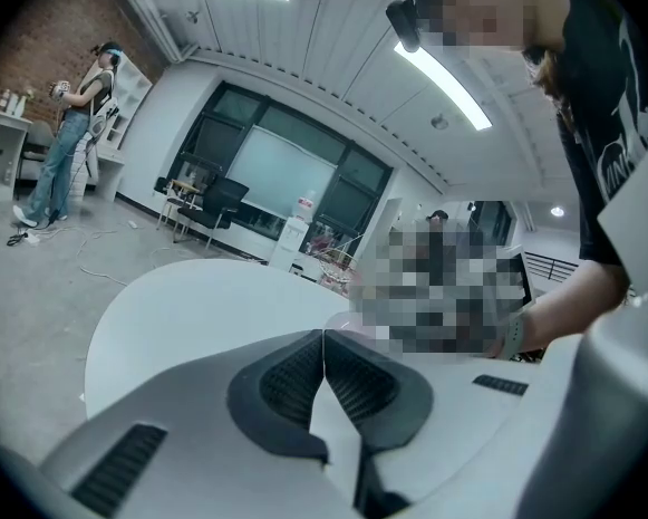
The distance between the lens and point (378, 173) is 2.87 metres.
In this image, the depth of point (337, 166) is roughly 2.66 metres.
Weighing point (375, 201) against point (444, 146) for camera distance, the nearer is point (444, 146).
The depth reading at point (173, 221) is 1.96 metres.
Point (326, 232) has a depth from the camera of 2.92 metres.
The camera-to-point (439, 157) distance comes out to 2.26 metres.
